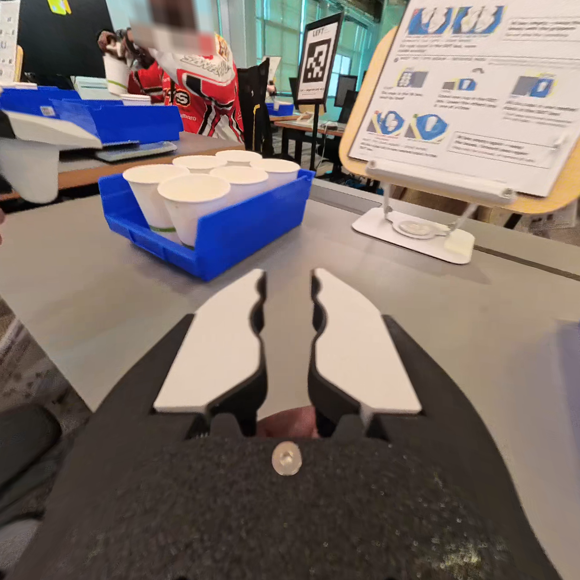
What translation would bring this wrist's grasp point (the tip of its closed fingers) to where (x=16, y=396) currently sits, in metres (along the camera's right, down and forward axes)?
(-0.529, 0.217, 0.328)

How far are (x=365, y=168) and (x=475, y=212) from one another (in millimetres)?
1457

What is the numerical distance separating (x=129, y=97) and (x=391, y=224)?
0.91 m

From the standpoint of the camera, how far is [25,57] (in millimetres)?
2402

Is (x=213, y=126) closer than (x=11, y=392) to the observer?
No

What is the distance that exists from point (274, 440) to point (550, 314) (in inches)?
18.53

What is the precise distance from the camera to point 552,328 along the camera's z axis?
32.0cm

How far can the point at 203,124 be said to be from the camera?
1194 mm

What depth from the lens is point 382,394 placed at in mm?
66

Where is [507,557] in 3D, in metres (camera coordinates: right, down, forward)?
(0.034, 0.042, 0.038)

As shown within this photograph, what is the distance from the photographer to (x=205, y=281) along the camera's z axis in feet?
1.14

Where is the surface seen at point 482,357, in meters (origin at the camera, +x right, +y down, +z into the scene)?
(0.219, 0.077, 0.276)

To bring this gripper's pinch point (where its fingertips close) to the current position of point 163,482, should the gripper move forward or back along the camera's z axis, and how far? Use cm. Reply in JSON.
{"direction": "back", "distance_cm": 9.8}

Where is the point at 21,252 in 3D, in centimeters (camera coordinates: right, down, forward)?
(-41.0, -5.7, 37.2)

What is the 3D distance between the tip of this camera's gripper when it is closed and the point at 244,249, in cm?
25.6

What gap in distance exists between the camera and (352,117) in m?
0.43

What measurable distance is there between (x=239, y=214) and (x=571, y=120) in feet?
1.45

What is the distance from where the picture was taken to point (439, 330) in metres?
0.30

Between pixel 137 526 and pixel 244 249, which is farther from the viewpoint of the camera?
pixel 244 249

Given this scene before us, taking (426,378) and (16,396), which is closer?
(426,378)

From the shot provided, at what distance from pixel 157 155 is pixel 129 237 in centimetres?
45.9

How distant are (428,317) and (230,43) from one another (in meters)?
6.87

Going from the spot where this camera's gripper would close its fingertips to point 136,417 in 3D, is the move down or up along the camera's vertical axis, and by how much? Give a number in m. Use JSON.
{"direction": "down", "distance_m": 0.041}

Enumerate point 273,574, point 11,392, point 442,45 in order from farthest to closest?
point 11,392
point 442,45
point 273,574

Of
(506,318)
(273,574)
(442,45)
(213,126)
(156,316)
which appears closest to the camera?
(273,574)

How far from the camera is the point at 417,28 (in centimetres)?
37.8

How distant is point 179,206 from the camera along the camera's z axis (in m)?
0.30
